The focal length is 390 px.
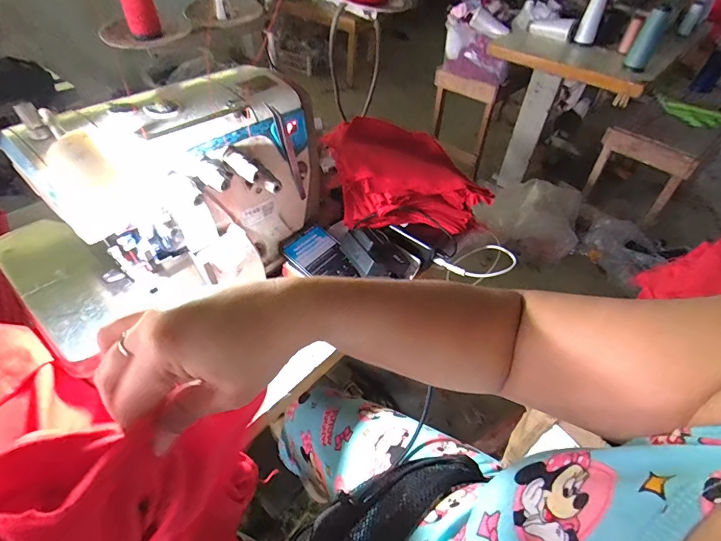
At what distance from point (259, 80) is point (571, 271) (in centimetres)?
166.3

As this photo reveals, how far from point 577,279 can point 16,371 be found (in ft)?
6.14

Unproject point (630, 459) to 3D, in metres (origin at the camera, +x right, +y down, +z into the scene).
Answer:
(0.133, 0.093, 0.193)

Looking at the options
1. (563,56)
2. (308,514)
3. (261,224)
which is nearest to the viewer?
(261,224)

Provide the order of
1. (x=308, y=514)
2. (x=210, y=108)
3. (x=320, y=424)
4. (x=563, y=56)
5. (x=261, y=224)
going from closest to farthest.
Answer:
(x=210, y=108) < (x=261, y=224) < (x=320, y=424) < (x=308, y=514) < (x=563, y=56)

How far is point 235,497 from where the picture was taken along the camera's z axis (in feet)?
1.30

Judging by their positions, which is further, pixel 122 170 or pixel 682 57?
pixel 682 57

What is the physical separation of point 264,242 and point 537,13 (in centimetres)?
166.7

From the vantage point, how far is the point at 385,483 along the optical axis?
380mm

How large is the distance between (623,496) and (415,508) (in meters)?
0.23

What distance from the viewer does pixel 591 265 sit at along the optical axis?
1.69 metres

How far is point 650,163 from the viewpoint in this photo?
1.50 meters

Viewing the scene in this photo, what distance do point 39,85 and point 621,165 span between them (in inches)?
105.85

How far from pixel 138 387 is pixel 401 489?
279mm

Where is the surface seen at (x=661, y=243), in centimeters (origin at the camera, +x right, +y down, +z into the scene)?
(133.4, -11.9, 173.7)

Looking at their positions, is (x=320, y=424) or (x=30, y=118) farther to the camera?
(x=320, y=424)

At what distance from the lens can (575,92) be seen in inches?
77.21

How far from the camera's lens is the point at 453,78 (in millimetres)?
1934

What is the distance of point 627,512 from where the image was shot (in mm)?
178

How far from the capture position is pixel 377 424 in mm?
545

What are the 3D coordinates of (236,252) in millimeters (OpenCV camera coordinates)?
(-148, -21, 466)

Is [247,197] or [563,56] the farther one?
[563,56]

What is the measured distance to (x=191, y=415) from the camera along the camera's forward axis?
223mm
